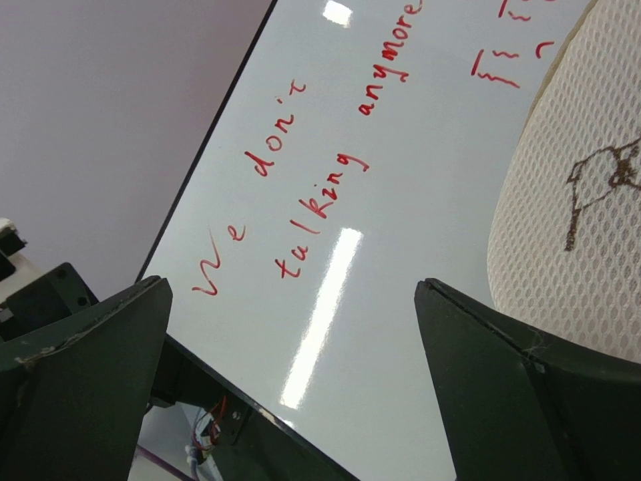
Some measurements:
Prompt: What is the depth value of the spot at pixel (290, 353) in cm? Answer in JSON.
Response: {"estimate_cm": 31.5}

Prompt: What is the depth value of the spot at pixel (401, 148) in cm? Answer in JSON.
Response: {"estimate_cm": 31.1}

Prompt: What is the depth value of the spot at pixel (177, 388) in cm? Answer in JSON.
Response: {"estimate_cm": 53.9}

